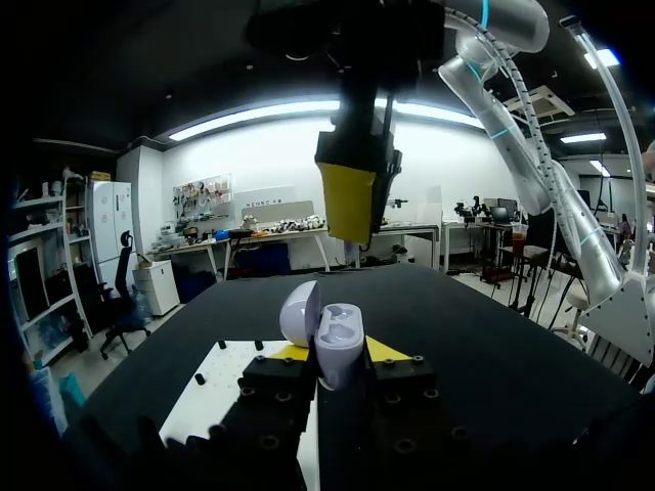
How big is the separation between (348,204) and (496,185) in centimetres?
446.9

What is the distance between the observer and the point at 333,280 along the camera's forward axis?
0.58 meters

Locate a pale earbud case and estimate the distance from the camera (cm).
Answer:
(340, 331), 10.5 cm

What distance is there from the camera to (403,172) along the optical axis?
300.8 cm

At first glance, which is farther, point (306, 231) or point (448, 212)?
point (448, 212)

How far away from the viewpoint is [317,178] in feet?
9.64

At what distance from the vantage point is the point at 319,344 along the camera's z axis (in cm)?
9.5

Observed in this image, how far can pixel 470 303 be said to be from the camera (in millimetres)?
366

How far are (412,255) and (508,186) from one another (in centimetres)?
258.9

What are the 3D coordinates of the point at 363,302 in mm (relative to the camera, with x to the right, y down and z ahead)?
(42, 90, 429)

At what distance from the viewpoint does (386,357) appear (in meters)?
0.09

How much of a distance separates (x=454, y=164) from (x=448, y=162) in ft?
0.43

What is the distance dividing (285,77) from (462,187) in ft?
10.67

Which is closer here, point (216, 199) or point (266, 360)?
point (266, 360)

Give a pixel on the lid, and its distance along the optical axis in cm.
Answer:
(298, 312), 9.9 cm

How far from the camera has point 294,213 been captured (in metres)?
2.88

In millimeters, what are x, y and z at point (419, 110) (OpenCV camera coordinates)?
(1144, -2203, 2550)

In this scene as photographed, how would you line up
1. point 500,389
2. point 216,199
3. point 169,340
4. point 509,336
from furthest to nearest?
point 216,199
point 169,340
point 509,336
point 500,389

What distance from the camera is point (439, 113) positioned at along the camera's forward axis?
252.0cm
